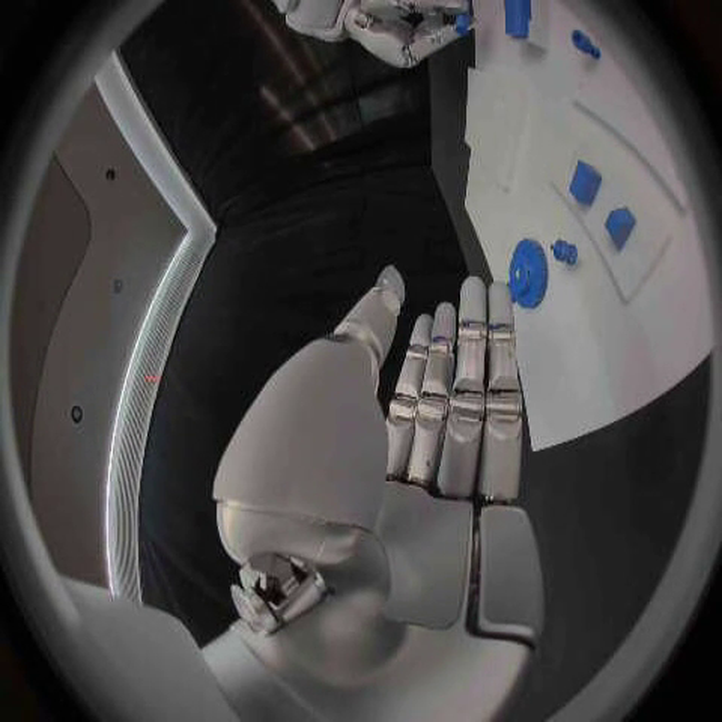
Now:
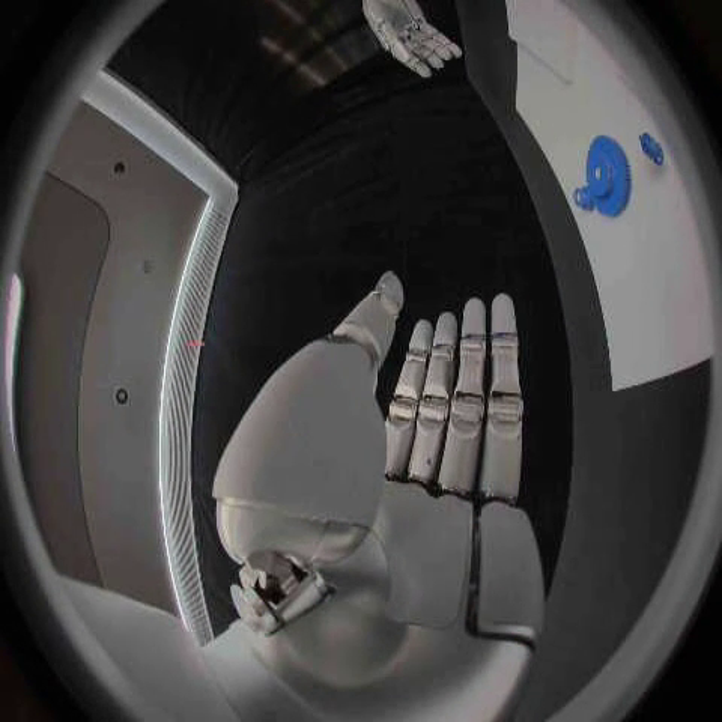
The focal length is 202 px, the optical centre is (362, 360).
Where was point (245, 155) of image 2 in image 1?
[229, 200]
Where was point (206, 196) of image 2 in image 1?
[185, 230]
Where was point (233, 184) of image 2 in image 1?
[213, 226]
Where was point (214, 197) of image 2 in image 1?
[192, 234]
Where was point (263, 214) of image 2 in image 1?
[235, 274]
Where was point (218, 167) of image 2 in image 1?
[201, 204]
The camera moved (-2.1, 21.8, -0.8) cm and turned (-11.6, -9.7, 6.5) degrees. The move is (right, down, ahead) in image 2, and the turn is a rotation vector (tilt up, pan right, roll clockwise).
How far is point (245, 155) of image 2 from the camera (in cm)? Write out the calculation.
Match in image 1: (229, 200)
Lens distortion: too large to triangulate
Depth by eye ≈ 129.1 cm
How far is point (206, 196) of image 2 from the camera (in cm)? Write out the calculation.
Match in image 1: (185, 230)
Lens distortion: too large to triangulate
Depth by eye ≈ 125.4 cm
